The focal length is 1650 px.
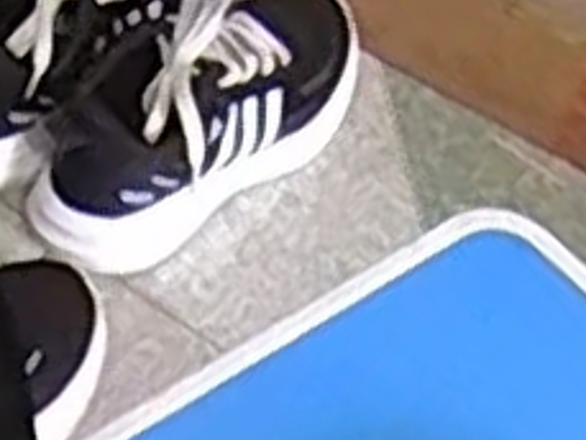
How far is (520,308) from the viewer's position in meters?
0.412

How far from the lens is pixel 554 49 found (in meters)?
0.993

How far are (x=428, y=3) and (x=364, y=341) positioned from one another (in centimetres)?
63.4

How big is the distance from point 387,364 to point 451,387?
0.016 meters

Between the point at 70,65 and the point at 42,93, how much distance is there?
23mm

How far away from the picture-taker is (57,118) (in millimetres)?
934

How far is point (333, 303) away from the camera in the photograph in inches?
15.99

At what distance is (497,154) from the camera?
3.397 ft

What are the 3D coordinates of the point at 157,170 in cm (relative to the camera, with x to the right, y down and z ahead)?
(-7.3, -2.7, 89.5)

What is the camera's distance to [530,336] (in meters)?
0.408

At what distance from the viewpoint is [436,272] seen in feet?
1.367

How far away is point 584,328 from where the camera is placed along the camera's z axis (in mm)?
413

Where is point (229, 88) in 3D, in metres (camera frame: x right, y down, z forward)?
(-0.036, -0.075, 0.937)

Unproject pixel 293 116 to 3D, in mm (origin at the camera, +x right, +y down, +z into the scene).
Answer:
(0, -62, 990)

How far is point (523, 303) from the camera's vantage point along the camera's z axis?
413 mm
